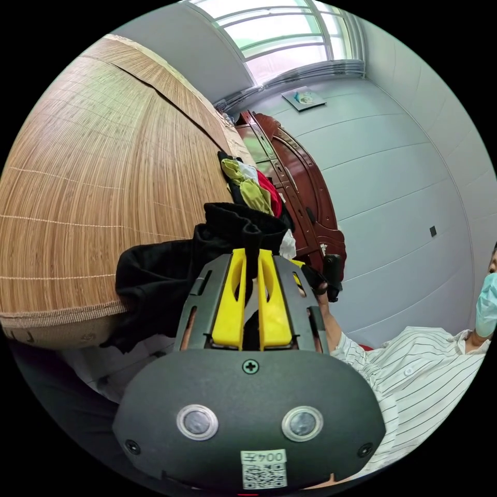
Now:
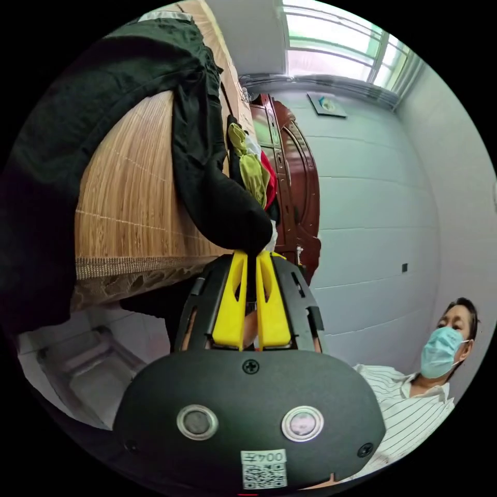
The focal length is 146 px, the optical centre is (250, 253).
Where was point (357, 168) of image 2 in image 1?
[354, 148]
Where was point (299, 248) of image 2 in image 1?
[323, 245]
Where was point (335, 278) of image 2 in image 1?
[367, 264]
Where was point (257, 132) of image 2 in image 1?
[250, 151]
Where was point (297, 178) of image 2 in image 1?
[301, 179]
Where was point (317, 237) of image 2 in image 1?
[337, 229]
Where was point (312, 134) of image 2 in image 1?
[301, 133]
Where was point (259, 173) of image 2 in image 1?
[259, 194]
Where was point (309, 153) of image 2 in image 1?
[304, 151]
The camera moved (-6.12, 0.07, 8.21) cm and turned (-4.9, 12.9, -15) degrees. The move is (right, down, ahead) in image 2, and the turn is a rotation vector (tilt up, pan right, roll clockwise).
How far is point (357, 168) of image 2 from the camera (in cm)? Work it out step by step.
In image 1: (354, 148)
Lens distortion: too large to triangulate
Depth ≈ 131.9 cm
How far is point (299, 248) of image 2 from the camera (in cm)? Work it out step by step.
In image 1: (323, 245)
Lens distortion: too large to triangulate
Depth ≈ 137.7 cm
